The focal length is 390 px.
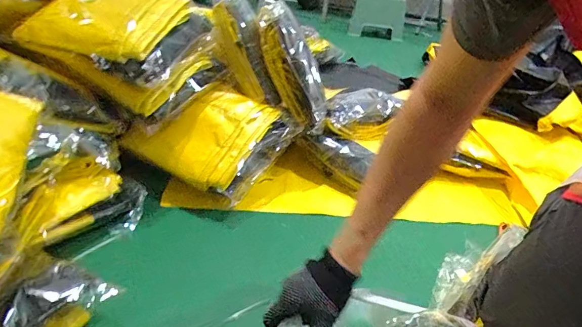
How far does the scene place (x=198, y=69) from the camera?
772 millimetres

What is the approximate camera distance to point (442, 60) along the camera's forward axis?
387 mm

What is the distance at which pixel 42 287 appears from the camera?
1.486 feet

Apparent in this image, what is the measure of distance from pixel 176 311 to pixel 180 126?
0.354 m

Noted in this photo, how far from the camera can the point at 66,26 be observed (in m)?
0.661

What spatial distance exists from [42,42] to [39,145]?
27.1cm

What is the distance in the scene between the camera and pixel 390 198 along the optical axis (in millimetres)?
438

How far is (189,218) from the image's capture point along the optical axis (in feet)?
2.325

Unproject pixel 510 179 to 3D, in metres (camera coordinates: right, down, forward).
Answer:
(0.524, 0.038, 0.923)

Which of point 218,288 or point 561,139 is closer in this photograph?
point 218,288

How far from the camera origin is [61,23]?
661 mm

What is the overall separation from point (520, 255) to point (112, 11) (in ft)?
2.320

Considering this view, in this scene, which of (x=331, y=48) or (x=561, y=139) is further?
(x=331, y=48)

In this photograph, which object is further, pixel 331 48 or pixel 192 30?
pixel 331 48

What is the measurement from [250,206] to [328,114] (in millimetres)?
260

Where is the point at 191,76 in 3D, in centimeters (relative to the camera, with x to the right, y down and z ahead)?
(-19.4, -17.0, 75.4)

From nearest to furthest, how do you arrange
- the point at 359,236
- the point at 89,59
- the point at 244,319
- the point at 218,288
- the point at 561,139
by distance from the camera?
1. the point at 359,236
2. the point at 244,319
3. the point at 218,288
4. the point at 89,59
5. the point at 561,139

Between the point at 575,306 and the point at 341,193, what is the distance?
546 mm

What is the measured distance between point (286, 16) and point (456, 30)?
0.467 m

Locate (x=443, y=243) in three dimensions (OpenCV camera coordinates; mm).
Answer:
(299, 157, 760)

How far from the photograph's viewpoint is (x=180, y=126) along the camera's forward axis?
29.67 inches

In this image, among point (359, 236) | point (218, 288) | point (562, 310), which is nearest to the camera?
point (562, 310)

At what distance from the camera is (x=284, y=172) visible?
0.876m
